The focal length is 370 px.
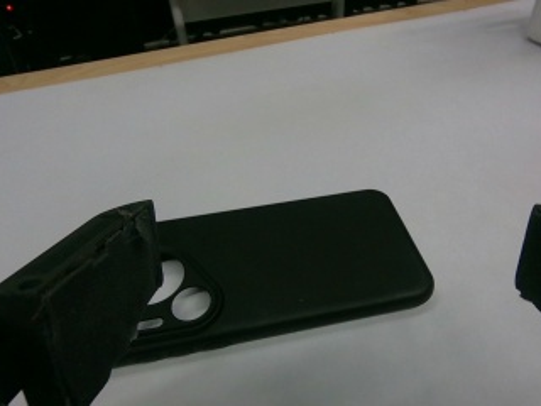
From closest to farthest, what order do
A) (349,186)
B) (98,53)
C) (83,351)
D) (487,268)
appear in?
(83,351), (487,268), (349,186), (98,53)

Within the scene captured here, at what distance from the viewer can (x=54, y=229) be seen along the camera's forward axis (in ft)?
0.738

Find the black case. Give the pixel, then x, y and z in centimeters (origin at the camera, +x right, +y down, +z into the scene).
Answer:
(284, 261), at (0.8, 2.9, 18.3)

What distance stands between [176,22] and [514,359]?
1710mm

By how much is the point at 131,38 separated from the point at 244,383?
68.45 inches

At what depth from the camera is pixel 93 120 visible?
312 millimetres

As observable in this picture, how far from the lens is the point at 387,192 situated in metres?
0.228

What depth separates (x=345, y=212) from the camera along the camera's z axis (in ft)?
0.669

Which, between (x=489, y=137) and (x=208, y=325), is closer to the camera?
(x=208, y=325)

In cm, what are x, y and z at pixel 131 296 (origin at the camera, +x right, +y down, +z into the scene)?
(-2.9, 2.0, 8.0)

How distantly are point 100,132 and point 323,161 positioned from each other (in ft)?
0.580

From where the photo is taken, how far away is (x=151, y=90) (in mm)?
346

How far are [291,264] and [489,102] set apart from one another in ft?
0.795

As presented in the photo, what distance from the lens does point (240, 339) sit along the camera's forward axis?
0.164 metres

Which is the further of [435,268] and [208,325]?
[435,268]

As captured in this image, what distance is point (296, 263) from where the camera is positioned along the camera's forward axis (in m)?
0.181

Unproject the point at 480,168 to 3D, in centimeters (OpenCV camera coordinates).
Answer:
(14.3, -2.4, 23.7)

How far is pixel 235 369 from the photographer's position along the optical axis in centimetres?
15.6
